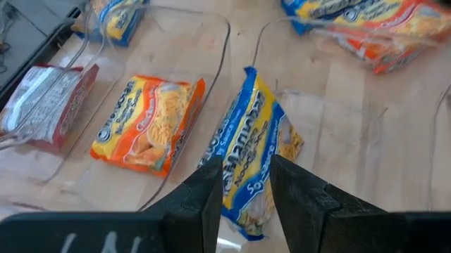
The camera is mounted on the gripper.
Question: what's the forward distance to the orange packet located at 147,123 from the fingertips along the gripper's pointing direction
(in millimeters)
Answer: About 170 millimeters, forward only.

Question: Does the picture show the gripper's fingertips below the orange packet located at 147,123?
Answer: Yes.

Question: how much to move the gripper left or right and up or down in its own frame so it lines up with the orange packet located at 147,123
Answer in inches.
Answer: Move 4.3 inches to the left and 1.4 inches down.

